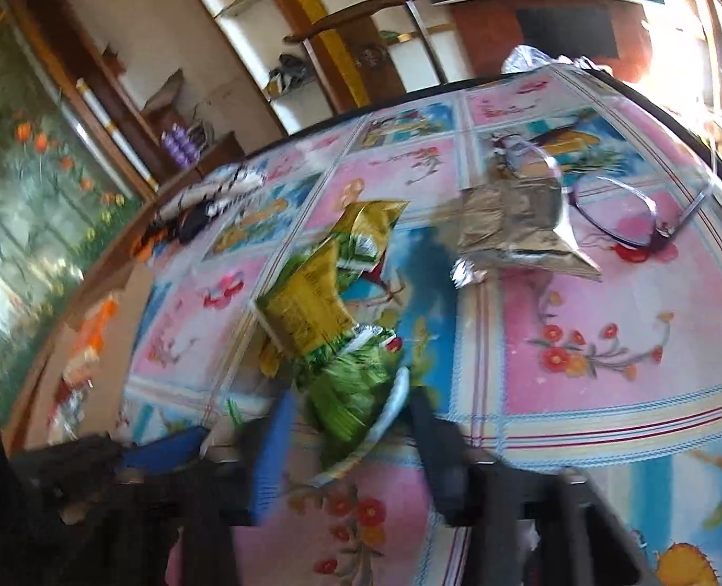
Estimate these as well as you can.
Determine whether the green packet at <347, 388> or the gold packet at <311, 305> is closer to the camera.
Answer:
The green packet
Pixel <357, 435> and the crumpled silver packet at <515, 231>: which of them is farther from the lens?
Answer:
The crumpled silver packet at <515, 231>
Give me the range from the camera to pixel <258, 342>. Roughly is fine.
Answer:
19 centimeters
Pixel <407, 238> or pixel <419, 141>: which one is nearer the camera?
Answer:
Pixel <407, 238>
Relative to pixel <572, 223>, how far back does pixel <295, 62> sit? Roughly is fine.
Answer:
100 centimeters
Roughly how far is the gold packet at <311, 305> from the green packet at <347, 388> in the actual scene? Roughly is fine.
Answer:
4 centimeters
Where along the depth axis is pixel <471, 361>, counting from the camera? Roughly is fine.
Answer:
13 centimeters
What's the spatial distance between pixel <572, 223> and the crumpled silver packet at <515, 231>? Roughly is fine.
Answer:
5 centimeters
